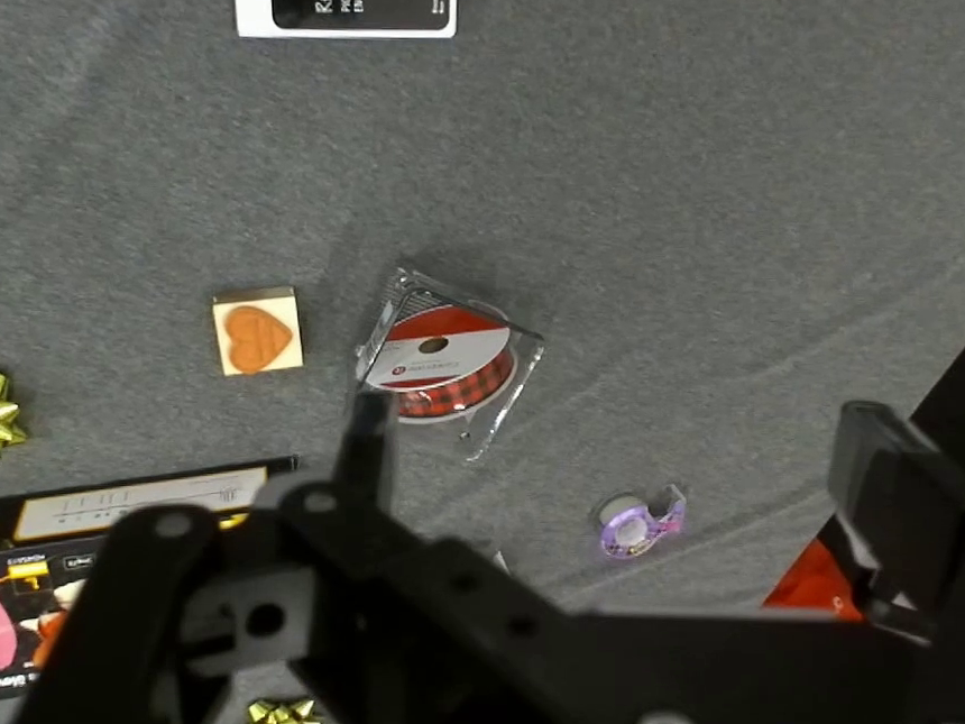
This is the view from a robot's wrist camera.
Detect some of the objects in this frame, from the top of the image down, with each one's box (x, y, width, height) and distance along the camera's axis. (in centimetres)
wooden heart stamp: [213, 287, 90, 88]; 52.7 cm
red plaid ribbon spool: [397, 349, 118, 70]; 49.2 cm

